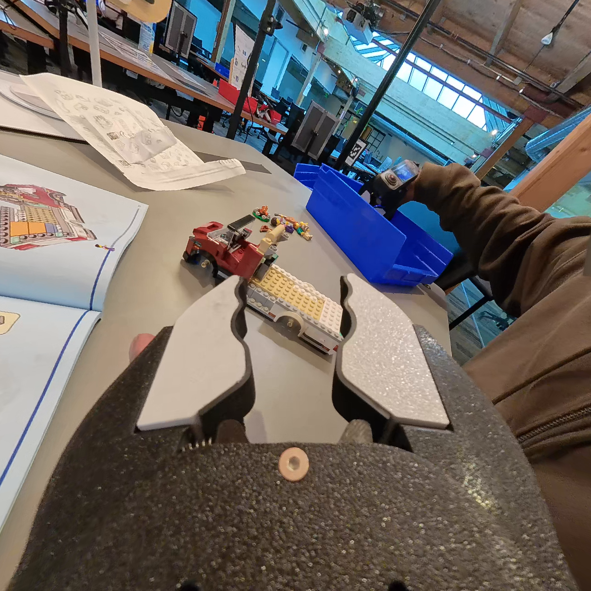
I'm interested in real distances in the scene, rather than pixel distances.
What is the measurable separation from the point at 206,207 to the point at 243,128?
16.951 ft

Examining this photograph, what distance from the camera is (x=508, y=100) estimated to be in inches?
174.70

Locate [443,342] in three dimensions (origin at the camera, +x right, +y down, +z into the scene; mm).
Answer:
(256, 81, 429)

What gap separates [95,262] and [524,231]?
597 mm

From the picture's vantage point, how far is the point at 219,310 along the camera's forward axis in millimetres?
98

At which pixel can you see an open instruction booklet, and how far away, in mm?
(48, 255), 149 mm

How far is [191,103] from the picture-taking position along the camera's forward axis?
1824mm

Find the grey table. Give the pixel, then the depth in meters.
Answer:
[166,287], 0.216 meters

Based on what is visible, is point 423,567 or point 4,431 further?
point 4,431

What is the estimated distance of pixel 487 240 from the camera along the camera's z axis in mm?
472

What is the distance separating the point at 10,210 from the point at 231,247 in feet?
0.499

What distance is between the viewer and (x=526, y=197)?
1.380 m

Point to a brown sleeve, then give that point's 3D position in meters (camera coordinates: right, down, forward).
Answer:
[511,239], at (0.385, -0.099, 0.442)

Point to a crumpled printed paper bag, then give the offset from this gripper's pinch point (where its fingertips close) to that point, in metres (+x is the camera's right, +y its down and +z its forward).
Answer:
[128, 137], offset (-0.223, -0.201, 0.187)

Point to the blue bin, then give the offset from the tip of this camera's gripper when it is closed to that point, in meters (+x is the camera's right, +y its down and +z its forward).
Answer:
(358, 233), offset (0.121, -0.109, 0.330)

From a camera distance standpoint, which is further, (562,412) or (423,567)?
(562,412)

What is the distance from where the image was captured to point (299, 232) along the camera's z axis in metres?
0.456

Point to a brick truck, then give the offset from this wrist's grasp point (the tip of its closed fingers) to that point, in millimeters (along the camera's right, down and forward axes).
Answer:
(255,271), offset (-39, -14, 105)

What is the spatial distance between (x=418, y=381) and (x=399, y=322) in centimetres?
2.7

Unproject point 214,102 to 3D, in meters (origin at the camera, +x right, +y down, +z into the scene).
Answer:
(-0.588, -1.398, 1.798)

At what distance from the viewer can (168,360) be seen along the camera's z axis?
0.254ft

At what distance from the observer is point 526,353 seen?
0.958 ft

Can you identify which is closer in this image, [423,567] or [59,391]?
[423,567]
